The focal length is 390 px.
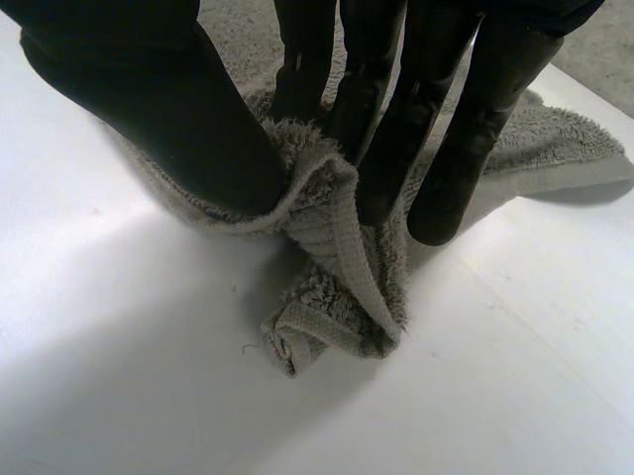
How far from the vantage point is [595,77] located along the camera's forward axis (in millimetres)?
550

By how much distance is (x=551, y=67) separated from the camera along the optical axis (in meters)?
0.56
